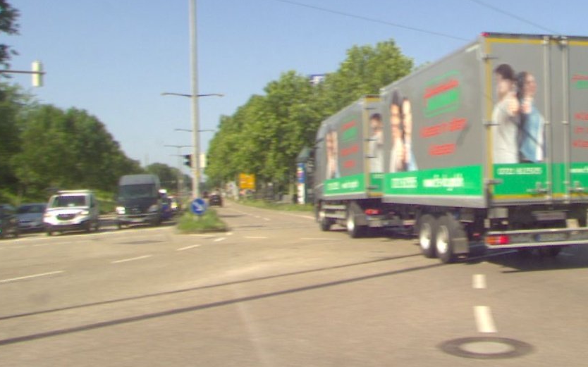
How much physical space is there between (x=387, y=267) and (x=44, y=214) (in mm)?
28887

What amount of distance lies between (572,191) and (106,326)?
7.05 m

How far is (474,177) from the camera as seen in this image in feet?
35.9

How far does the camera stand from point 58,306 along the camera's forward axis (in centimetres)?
954

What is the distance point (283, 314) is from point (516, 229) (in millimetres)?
6919

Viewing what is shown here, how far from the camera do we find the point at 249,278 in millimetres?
11635

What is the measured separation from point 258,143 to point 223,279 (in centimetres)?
5719

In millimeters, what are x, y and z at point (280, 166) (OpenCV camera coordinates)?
(-1296, -1849, 79205)

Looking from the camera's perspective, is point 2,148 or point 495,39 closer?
point 495,39

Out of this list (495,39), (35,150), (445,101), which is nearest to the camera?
(495,39)

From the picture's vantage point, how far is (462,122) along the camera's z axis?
37.7 ft

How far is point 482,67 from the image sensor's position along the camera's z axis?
34.9 ft

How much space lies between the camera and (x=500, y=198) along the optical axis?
10249mm

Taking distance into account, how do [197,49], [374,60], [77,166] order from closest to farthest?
[197,49] < [374,60] < [77,166]

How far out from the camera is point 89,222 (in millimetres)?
31441

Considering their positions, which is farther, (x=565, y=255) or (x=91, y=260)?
(x=91, y=260)

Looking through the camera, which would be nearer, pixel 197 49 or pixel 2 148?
pixel 197 49

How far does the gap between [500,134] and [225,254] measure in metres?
8.00

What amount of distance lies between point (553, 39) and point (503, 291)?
3.92 m

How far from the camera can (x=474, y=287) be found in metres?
9.69

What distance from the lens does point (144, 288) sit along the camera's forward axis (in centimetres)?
1106

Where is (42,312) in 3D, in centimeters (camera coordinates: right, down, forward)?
(-309, 156, 912)

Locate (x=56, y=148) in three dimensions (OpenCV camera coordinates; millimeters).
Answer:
(-19737, -2843, 61809)
